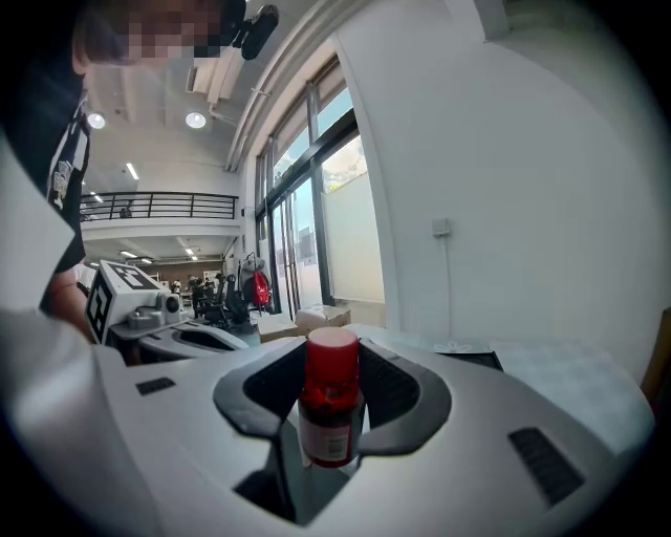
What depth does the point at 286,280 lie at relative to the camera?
2.52 metres

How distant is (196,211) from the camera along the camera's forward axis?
3.45 m

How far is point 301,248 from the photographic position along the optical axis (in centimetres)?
221.5

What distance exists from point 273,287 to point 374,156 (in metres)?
2.78

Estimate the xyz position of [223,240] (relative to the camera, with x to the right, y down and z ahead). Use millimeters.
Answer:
(-3598, -813, 4447)

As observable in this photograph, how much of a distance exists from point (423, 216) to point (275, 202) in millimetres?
2751

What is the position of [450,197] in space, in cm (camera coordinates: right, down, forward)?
(56.8, -33.9, 65.0)

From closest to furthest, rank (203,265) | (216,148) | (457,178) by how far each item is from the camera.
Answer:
(457,178), (216,148), (203,265)

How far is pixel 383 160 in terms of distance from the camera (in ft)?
2.94

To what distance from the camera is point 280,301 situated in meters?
2.90

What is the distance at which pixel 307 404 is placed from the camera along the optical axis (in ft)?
0.26

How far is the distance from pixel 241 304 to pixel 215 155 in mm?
4590

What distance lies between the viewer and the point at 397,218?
0.87 meters

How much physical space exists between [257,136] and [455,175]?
171.79 inches

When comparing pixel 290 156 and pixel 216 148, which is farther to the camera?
pixel 216 148

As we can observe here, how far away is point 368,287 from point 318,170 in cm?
158.2

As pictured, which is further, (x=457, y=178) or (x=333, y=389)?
(x=457, y=178)

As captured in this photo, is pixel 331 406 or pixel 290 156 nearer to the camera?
pixel 331 406

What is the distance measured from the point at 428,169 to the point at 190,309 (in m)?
6.34

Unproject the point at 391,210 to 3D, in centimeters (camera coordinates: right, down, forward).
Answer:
(33.5, -33.5, 89.3)

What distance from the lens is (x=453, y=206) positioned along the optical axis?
0.65m

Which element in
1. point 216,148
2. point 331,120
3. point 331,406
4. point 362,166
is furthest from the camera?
point 216,148

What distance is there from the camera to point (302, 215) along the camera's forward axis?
218.3 cm
